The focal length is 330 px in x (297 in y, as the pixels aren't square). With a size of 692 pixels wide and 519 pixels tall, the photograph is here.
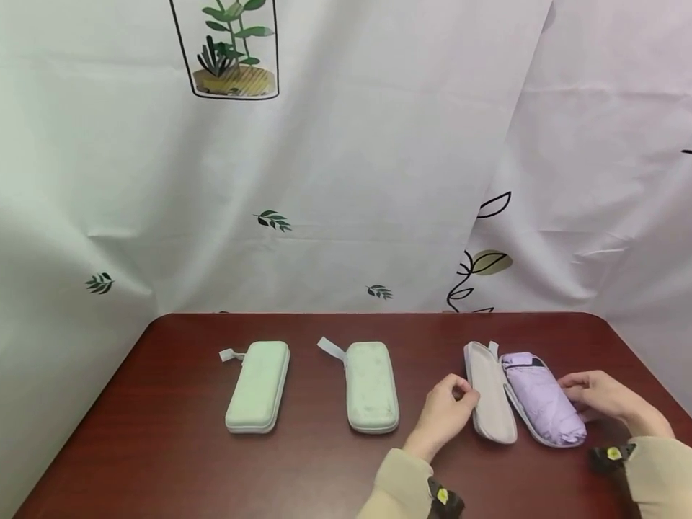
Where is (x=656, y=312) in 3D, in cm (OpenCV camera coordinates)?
(55.9, 10.5, 58.3)

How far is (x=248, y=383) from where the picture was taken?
21.34 inches

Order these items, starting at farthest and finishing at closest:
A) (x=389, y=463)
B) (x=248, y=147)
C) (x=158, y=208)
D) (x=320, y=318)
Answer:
(x=320, y=318) → (x=158, y=208) → (x=248, y=147) → (x=389, y=463)

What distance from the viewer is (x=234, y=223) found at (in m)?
0.580

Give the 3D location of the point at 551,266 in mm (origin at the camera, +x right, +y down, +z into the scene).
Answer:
(415, 16, 658)

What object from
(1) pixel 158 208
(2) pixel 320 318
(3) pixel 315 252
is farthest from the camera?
(2) pixel 320 318

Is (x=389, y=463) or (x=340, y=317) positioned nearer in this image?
(x=389, y=463)

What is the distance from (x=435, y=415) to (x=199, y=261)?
1.638 feet

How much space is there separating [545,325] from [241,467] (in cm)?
66.0

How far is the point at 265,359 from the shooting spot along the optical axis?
1.900 ft

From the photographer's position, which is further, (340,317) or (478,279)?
(340,317)

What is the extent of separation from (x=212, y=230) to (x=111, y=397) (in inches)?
14.17

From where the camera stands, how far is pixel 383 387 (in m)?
0.543

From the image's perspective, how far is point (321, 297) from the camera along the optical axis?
717mm

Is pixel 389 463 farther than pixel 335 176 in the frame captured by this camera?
No

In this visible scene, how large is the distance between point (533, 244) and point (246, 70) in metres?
0.580

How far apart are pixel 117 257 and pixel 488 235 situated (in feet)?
2.227

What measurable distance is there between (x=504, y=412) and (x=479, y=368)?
0.083 metres

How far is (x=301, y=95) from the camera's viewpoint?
0.438m

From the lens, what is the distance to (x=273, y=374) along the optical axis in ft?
1.842

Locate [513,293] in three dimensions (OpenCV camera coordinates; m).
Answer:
(0.358, 0.081, 0.699)

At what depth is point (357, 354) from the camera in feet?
1.959

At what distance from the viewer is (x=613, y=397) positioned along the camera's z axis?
46.3 cm
